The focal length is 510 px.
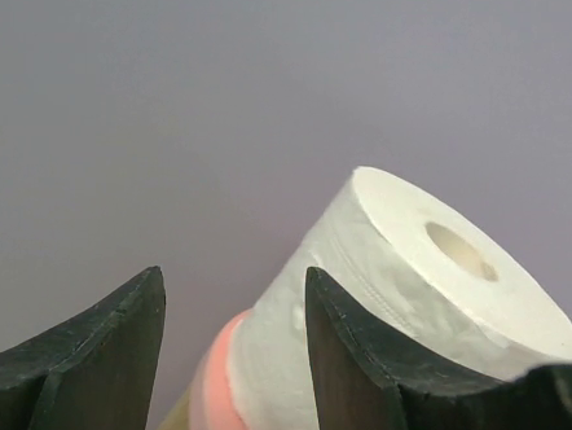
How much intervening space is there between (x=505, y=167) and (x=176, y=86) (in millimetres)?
231

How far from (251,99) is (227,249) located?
0.102 meters

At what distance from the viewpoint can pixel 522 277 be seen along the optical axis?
0.225 m

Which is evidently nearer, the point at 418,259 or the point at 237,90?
the point at 418,259

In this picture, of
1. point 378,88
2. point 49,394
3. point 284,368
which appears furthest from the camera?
point 378,88

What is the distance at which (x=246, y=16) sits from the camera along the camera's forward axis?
0.267m

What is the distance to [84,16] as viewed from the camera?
24.4 cm

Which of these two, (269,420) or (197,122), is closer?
(269,420)

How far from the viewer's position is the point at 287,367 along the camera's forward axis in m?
0.194

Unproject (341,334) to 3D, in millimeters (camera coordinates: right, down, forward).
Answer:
(10, 22, 94)

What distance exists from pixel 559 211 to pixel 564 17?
0.471 ft

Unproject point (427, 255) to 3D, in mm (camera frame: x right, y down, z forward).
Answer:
(48, 14, 178)

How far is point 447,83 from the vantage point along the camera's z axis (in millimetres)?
319

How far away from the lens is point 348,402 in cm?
8.1

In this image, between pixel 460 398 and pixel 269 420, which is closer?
pixel 460 398

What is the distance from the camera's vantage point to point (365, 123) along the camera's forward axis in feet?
1.044

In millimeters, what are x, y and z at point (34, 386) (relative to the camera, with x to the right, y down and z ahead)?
(-32, 22, 63)

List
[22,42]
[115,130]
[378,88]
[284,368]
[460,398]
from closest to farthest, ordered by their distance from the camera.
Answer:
[460,398] < [284,368] < [22,42] < [115,130] < [378,88]

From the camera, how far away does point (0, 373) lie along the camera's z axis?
69 mm

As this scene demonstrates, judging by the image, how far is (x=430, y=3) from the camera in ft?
0.959

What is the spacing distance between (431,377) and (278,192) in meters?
0.254

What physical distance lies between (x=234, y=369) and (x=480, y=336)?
103 mm

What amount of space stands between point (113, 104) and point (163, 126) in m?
0.030
